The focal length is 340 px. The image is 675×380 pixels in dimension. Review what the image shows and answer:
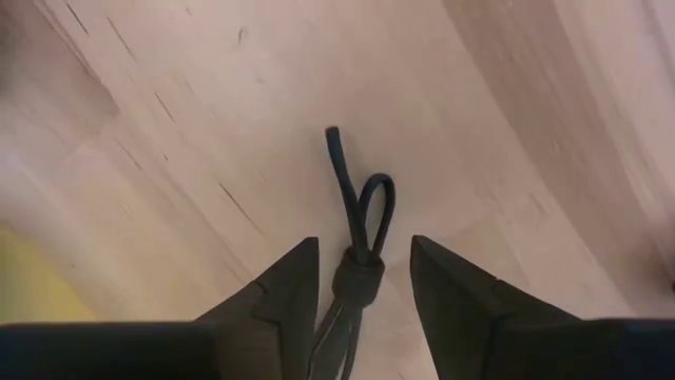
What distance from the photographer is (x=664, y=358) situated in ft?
0.120

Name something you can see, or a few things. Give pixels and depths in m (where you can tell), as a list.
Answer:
- tied waist [359, 279]: 0.131 m
- small bundled black cable [363, 206]

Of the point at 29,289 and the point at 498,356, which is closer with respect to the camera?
the point at 498,356

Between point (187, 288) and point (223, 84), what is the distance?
0.087 metres

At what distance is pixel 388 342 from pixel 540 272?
7.0cm

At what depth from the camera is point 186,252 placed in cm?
14.1

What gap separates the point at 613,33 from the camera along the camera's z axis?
110 mm

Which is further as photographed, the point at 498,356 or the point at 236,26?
the point at 236,26

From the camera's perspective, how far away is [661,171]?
0.404 feet

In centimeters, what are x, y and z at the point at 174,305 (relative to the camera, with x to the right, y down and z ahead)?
(-7.0, 5.0, 15.0)

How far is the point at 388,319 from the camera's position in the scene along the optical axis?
14.7 cm

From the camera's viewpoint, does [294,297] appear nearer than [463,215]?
Yes

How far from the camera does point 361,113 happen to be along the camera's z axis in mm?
121

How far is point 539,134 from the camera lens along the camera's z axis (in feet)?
0.396

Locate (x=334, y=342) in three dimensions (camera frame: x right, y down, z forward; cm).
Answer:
(0.0, 6.3, 14.4)

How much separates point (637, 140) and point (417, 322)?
0.350 feet

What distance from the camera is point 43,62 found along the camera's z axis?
12.0 centimetres

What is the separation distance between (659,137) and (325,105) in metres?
0.118
